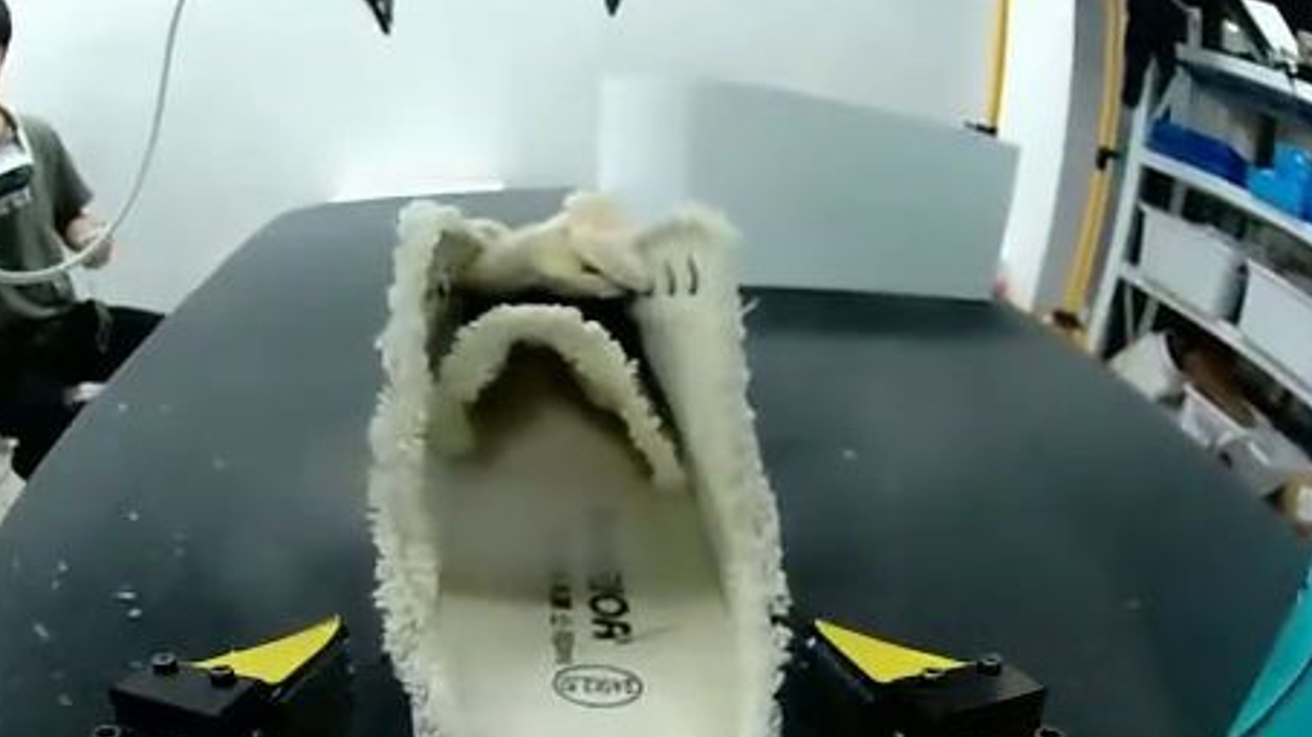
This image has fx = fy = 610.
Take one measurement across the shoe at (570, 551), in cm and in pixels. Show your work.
True size ≈ 7.4 cm
Edges: (380, 563), (778, 540)
Size in the image = √((778 − 380)² + (563 − 540)²) = 399 px
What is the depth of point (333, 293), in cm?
38.2
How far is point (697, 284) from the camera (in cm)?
14.1
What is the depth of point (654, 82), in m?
0.424
